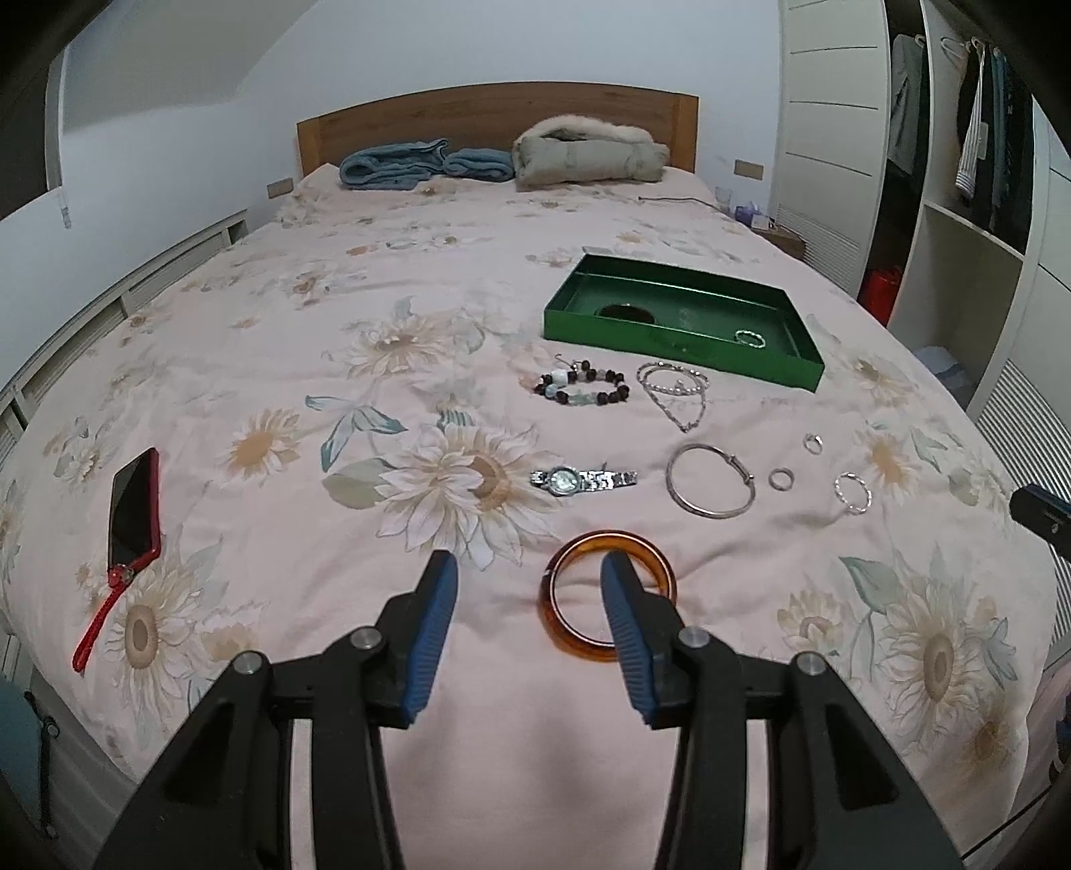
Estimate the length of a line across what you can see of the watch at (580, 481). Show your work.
Physical size: about 7.3 cm
Edge pixels: (531, 481), (636, 481)
Apparent size = 636 - 531 = 105 px
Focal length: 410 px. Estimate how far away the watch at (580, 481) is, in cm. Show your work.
Depth = focal length * physical size / apparent size = 410 * 7.3 / 105 = 28.5 cm
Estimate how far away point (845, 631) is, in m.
0.181
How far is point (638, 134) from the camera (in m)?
1.164
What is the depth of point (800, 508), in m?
0.252
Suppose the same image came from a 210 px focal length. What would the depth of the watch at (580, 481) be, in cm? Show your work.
Depth = focal length * physical size / apparent size = 210 * 7.3 / 105 = 14.6 cm
